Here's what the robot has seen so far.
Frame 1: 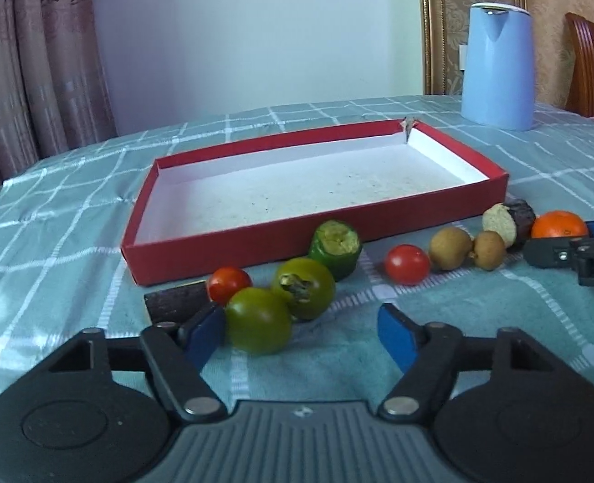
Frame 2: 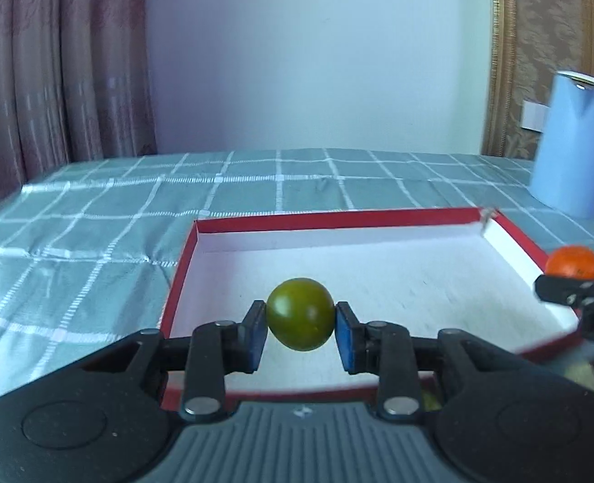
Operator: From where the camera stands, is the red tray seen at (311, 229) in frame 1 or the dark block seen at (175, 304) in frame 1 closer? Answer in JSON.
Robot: {"value": "dark block"}
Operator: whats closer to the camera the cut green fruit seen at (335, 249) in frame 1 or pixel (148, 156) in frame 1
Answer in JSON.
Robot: {"value": "cut green fruit seen at (335, 249) in frame 1"}
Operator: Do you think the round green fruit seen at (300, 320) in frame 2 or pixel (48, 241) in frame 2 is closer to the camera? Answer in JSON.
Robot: {"value": "round green fruit seen at (300, 320) in frame 2"}
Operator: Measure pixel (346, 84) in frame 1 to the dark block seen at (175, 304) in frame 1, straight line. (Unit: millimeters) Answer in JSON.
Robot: {"value_mm": 1149}
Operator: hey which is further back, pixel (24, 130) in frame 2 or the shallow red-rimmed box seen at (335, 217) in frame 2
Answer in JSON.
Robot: {"value": "pixel (24, 130) in frame 2"}
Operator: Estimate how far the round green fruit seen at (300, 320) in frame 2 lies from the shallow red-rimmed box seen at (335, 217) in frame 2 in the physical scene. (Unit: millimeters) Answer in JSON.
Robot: {"value_mm": 202}
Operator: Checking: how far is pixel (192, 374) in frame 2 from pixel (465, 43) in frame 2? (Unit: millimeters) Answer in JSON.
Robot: {"value_mm": 1187}
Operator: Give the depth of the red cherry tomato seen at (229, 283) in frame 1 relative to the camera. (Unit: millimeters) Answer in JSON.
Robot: {"value_mm": 189}
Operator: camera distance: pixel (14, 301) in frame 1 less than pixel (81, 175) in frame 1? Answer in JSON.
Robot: {"value": true}
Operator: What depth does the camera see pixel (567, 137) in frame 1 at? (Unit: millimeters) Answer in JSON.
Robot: {"value_mm": 445}
